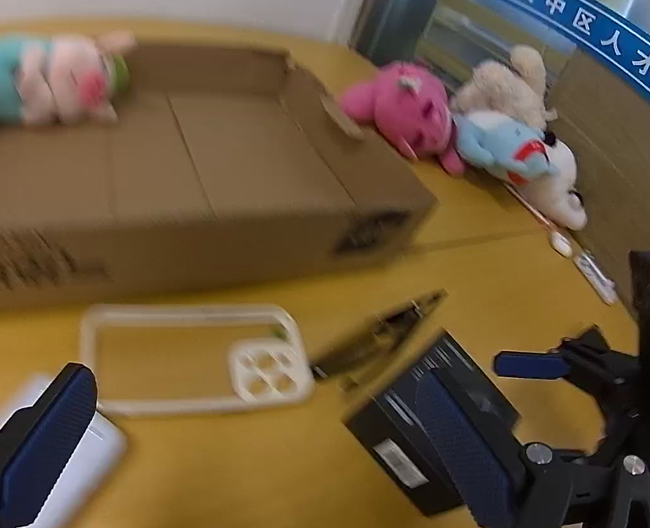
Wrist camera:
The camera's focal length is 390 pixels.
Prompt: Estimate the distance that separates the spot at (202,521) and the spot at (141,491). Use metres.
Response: around 0.038 metres

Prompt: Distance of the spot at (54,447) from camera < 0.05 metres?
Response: no

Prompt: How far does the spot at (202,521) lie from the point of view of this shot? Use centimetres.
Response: around 17.9 centimetres

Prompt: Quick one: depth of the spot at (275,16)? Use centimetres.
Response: around 89.3 centimetres

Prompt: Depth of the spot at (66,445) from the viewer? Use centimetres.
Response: around 7.6 centimetres

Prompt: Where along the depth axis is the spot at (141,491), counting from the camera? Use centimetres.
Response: around 17.6 centimetres

